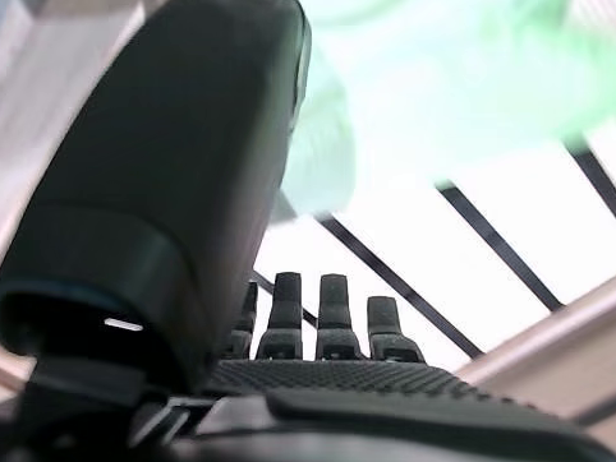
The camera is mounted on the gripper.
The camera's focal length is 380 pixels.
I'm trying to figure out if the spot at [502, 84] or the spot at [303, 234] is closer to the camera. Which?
spot at [502, 84]
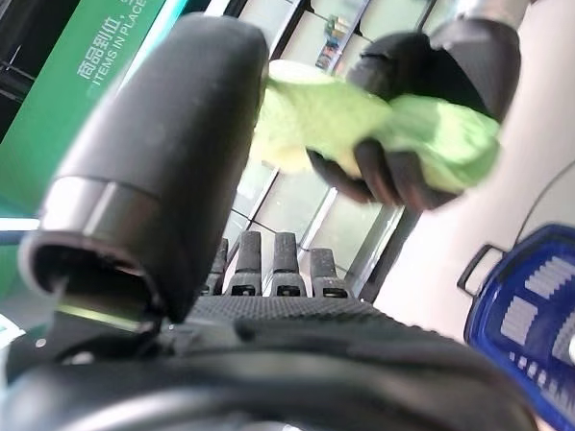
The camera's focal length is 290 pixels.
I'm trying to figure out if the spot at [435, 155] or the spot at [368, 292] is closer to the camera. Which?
spot at [435, 155]
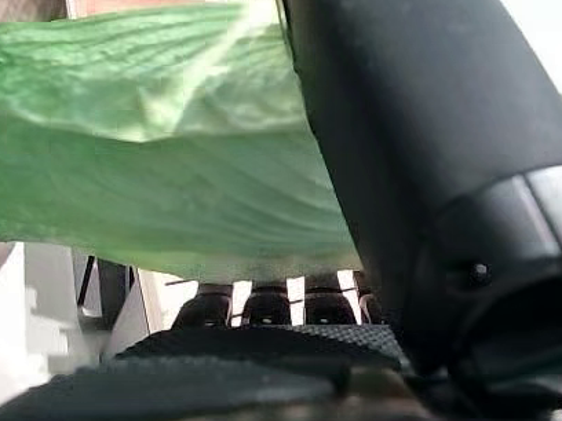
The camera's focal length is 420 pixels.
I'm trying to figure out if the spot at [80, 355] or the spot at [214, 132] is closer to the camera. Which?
spot at [214, 132]
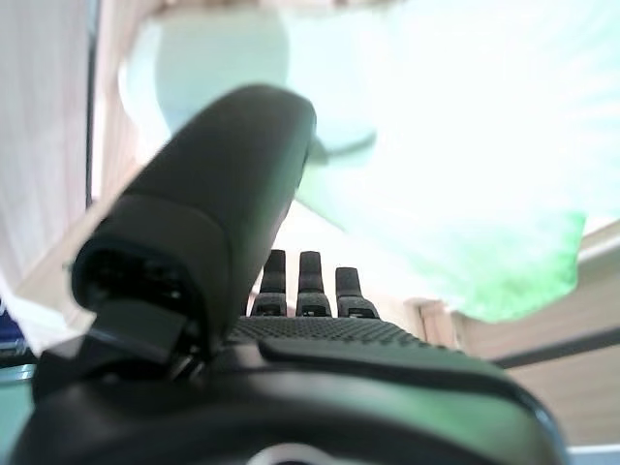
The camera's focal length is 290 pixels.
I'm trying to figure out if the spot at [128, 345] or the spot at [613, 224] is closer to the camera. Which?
spot at [128, 345]
